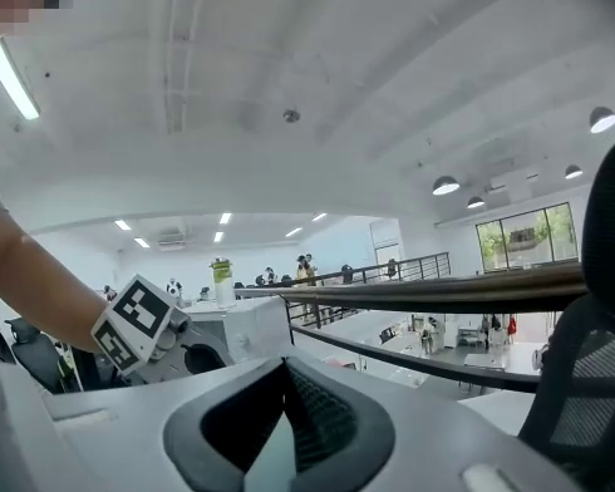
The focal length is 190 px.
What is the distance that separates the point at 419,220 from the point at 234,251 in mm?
5965

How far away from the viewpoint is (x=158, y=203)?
2.13 metres

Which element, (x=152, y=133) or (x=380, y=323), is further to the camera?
(x=380, y=323)

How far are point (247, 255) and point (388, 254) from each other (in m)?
4.30

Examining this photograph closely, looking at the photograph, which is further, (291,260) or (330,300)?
(291,260)

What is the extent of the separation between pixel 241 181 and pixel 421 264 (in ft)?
17.30

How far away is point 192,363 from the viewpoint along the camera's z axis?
19.0 centimetres

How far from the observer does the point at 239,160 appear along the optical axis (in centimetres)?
286.7

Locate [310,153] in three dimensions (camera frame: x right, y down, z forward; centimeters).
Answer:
(8.7, -186.7, 370.4)

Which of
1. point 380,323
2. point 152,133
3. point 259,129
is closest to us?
point 152,133

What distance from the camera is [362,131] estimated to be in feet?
11.92

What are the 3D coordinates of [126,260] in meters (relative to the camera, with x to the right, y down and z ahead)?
(-5.222, 0.306, 4.081)

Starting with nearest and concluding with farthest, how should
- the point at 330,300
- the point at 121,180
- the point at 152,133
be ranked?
the point at 330,300, the point at 121,180, the point at 152,133

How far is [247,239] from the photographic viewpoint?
5.61 meters

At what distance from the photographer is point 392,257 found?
548.9 cm

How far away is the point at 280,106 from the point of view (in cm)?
268.3

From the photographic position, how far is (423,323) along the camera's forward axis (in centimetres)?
703.4

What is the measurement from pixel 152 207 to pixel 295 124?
2741 millimetres

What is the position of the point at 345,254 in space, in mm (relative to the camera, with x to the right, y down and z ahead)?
(1169, 238, 5779)

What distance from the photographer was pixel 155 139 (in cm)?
214.4

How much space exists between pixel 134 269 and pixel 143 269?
0.27 m

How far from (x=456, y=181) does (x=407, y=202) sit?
8.285ft
